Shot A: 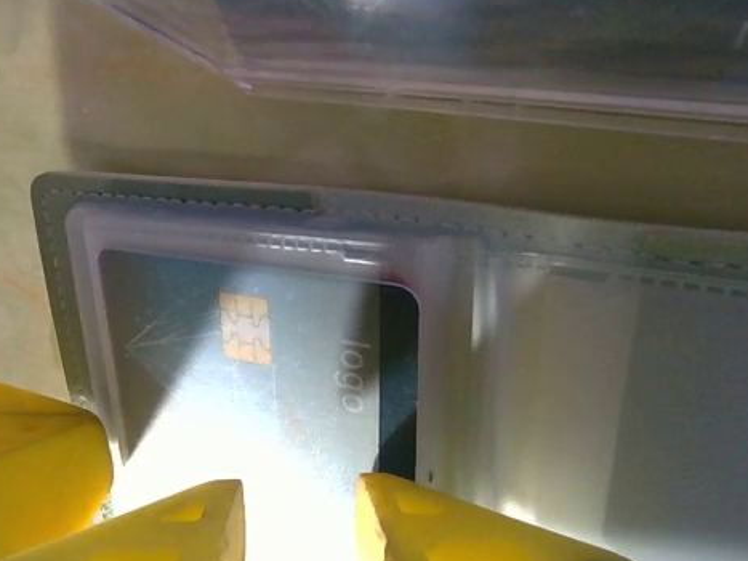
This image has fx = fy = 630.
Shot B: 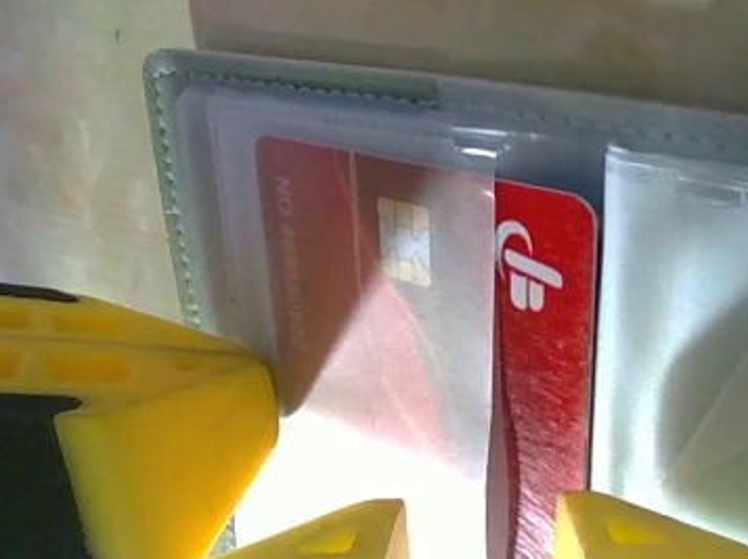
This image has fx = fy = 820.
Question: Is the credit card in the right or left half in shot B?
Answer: Right.

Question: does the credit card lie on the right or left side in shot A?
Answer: Left.

